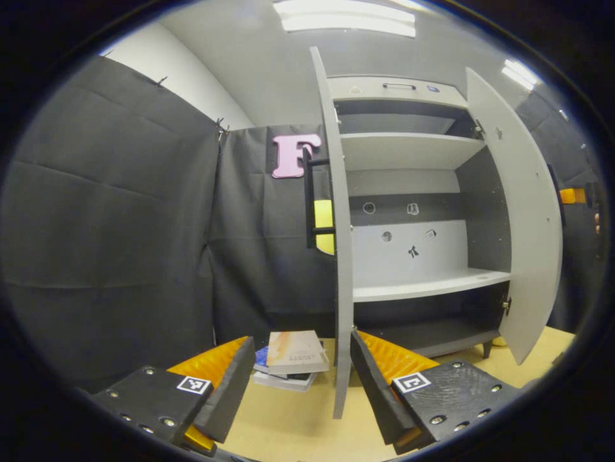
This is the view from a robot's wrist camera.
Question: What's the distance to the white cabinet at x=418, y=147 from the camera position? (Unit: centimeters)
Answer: 53.8 centimeters

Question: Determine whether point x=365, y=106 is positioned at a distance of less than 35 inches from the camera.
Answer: Yes

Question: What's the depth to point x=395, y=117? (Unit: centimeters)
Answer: 57.8 centimeters

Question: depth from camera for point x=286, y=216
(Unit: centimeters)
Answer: 97.1 centimeters

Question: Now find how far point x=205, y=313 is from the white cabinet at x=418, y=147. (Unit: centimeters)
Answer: 115.5 centimeters

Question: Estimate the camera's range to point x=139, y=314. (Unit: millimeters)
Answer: 490 millimeters

